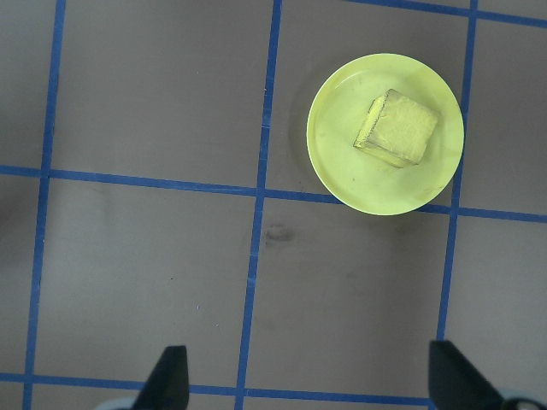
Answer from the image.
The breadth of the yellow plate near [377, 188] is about 0.18 metres.
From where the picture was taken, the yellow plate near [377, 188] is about 0.47 metres away.
